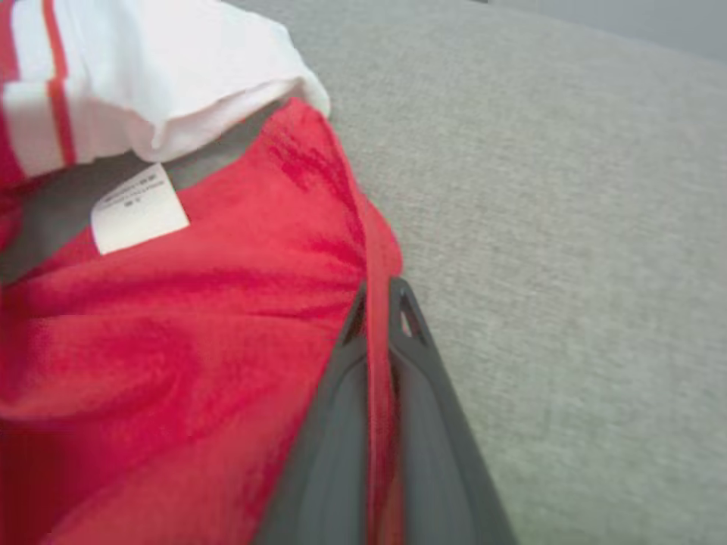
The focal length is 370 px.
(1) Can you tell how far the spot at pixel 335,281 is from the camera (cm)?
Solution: That's 11.6cm.
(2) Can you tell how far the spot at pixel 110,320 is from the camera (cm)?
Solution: That's 10.9cm.
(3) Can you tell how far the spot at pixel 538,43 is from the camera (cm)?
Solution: That's 18.7cm.
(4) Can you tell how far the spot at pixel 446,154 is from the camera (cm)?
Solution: That's 14.3cm.
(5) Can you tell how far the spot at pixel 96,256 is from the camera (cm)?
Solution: That's 12.5cm.
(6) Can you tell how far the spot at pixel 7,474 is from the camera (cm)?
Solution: That's 9.6cm.
